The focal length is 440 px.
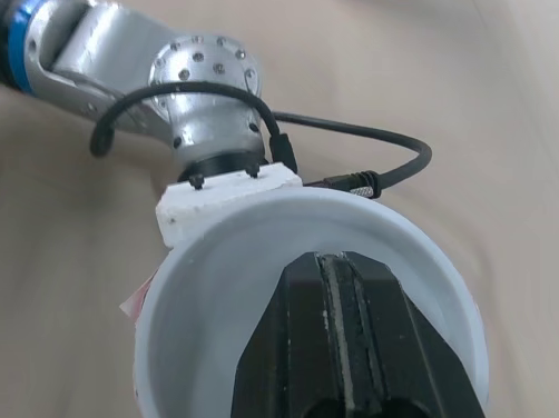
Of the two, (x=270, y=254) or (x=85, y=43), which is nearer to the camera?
(x=270, y=254)

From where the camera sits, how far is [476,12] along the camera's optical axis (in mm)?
372

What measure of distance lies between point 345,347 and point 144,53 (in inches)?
8.50

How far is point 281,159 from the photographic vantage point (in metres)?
0.225

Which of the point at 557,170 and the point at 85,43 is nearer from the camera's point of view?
the point at 85,43

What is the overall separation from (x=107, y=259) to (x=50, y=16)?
12.9 centimetres

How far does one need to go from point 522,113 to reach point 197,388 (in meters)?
0.315

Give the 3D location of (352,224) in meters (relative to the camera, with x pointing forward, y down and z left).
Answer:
(0.090, 0.003, -0.015)

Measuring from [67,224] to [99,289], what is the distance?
4.9 centimetres

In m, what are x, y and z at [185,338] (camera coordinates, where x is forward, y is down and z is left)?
(0.094, 0.028, 0.020)

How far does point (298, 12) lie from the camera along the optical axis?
365mm

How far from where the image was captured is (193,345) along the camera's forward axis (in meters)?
0.094

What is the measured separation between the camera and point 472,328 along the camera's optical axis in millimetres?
82

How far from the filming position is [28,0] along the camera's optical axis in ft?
0.747

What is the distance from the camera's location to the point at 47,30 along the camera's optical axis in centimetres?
22.3

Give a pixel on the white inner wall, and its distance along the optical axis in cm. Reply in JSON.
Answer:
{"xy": [229, 289], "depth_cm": 9.8}

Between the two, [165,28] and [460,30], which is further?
[460,30]

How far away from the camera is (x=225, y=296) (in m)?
0.097
